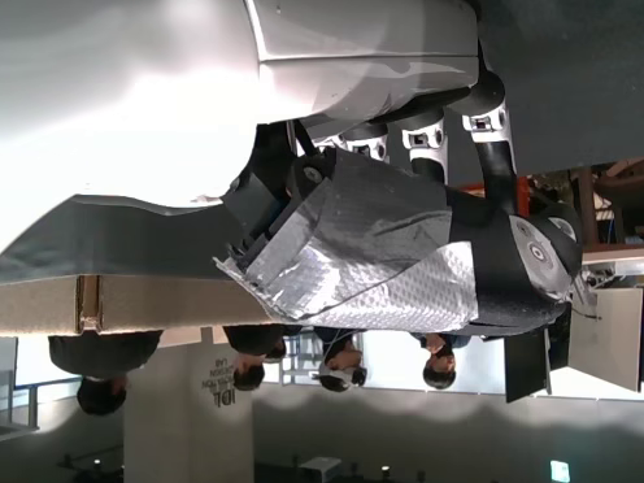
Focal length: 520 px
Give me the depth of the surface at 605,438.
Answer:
Around 3.40 m
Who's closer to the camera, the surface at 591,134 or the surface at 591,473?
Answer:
The surface at 591,134
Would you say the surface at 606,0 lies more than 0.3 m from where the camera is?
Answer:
No
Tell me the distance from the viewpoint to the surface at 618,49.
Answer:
Around 0.17 m
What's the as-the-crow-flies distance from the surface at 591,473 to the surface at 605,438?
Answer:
Around 0.25 m
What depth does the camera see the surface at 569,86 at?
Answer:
Around 0.20 m
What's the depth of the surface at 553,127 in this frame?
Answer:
Around 0.25 m
